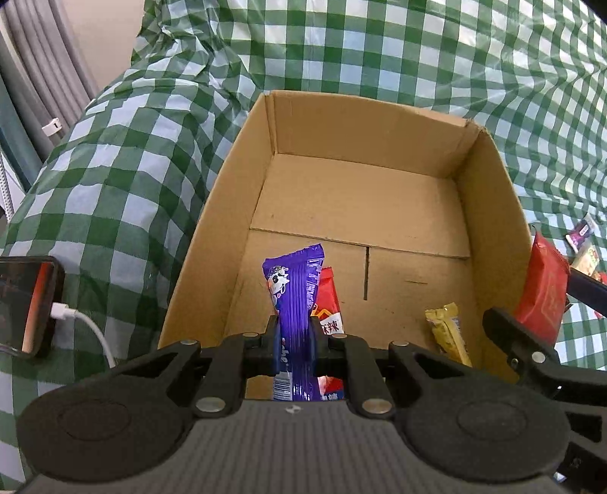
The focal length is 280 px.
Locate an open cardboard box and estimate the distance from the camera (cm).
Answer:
(224, 213), 25.1 cm

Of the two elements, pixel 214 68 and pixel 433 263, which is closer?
pixel 433 263

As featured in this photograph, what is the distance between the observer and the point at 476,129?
27.3 cm

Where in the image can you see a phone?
(27, 304)

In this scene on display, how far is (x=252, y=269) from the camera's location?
302mm

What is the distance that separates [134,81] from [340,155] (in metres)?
0.308

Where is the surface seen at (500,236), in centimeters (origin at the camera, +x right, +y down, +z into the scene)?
(21.1, -1.8, 23.3)

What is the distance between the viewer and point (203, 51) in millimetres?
337

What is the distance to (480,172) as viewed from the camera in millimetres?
275

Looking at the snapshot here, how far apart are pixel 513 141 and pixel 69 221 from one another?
0.642 metres

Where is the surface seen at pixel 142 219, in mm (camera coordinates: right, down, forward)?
(-141, -32, 233)

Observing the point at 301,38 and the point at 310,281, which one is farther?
the point at 301,38

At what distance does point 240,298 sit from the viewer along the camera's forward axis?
286 millimetres

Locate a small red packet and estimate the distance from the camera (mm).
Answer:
[327, 300], 268 mm

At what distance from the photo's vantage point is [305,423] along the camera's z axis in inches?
2.12

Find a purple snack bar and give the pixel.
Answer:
(295, 296)

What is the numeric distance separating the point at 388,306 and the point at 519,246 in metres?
0.148

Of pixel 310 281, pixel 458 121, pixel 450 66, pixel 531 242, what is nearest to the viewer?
pixel 310 281

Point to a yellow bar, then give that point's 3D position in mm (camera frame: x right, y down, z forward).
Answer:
[447, 338], at (144, 80, 231)

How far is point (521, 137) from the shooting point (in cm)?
36.1

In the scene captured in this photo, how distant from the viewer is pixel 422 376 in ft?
0.226

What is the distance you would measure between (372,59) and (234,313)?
1.365 feet
